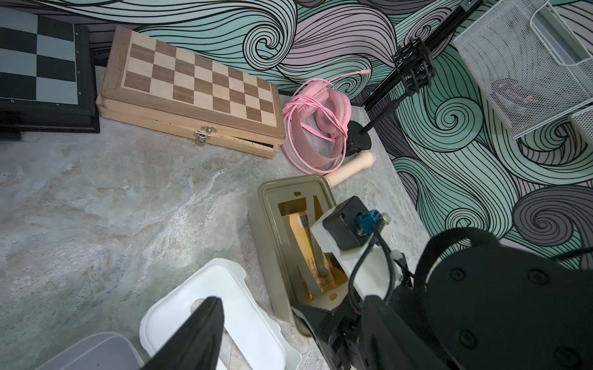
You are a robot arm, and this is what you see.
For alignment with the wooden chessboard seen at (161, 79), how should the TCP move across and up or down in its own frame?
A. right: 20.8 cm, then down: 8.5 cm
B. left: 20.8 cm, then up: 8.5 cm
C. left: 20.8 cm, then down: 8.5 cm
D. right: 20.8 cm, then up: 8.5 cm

B

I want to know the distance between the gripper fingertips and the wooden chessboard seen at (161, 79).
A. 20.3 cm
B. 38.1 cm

B

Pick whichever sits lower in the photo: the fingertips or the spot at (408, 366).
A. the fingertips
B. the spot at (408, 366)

B

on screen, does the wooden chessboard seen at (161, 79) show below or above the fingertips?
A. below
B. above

B

